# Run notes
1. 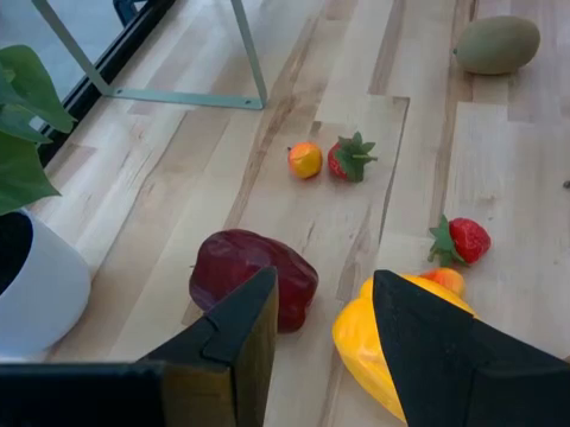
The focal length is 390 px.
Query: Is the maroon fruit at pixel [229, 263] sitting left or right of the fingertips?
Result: Left
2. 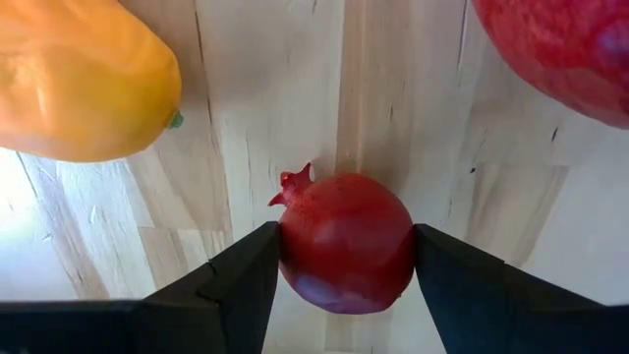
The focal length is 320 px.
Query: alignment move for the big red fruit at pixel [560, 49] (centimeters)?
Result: Right by 2.9 cm and up by 5.8 cm
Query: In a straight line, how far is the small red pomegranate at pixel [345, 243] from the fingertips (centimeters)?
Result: 1.6 cm
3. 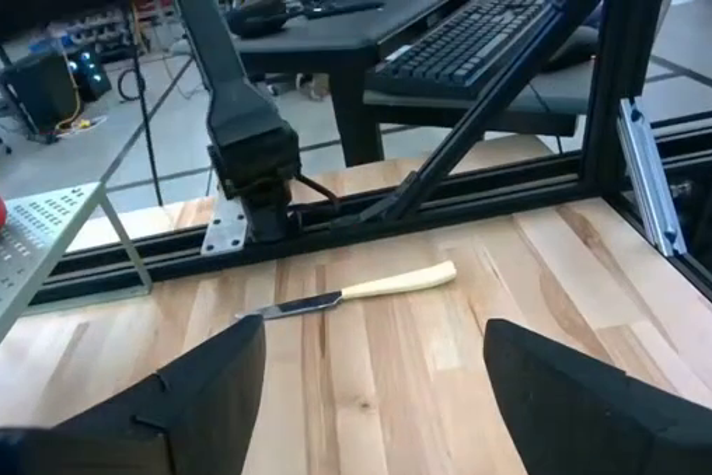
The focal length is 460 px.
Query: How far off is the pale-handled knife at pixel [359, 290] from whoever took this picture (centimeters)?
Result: 43.2 cm
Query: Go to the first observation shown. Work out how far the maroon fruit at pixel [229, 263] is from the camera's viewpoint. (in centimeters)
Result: 24.0 cm
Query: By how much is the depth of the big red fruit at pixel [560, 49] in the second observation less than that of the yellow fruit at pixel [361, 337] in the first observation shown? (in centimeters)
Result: 15.3 cm
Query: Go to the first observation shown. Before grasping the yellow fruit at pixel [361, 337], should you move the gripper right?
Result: Yes
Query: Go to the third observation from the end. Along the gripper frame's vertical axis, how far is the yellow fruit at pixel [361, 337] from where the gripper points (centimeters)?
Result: Down by 7.4 cm
